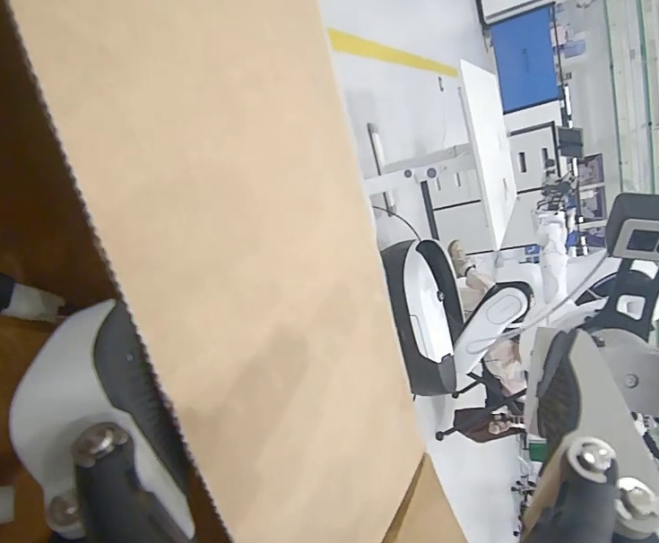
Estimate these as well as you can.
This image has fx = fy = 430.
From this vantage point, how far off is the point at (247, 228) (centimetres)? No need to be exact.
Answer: 13 centimetres
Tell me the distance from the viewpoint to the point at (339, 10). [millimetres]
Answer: 2241 millimetres
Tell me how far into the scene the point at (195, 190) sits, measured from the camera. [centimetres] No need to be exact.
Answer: 12 centimetres
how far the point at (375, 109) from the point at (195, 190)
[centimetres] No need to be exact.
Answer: 252 centimetres
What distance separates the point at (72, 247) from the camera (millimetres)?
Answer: 225 millimetres
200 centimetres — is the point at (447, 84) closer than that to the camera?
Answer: nope
